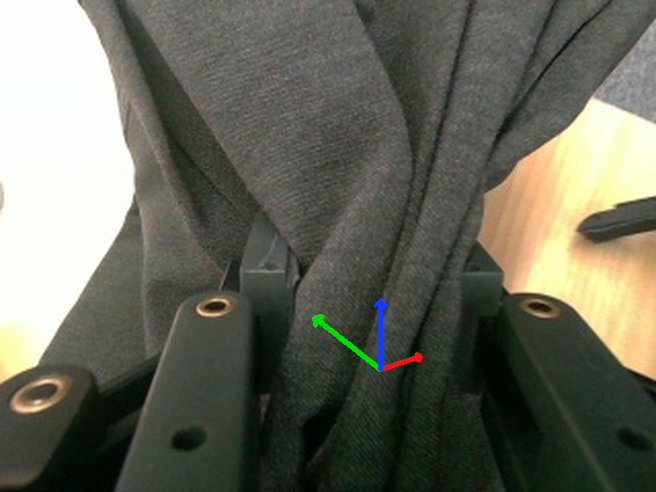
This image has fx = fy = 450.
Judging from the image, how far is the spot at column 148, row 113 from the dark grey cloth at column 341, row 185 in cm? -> About 5.2 cm
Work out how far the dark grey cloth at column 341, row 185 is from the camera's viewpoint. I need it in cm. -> About 9.1 cm
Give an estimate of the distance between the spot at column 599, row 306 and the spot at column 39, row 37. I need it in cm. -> About 40.0 cm
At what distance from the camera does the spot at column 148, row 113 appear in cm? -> About 10.6 cm
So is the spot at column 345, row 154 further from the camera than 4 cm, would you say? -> Yes
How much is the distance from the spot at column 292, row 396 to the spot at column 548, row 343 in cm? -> About 4.3 cm
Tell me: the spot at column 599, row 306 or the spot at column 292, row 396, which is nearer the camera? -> The spot at column 292, row 396
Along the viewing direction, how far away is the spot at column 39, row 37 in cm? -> About 30.6 cm
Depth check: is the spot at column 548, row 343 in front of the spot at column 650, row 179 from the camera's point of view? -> Yes
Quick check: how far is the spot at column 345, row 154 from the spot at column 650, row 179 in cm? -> About 26.1 cm
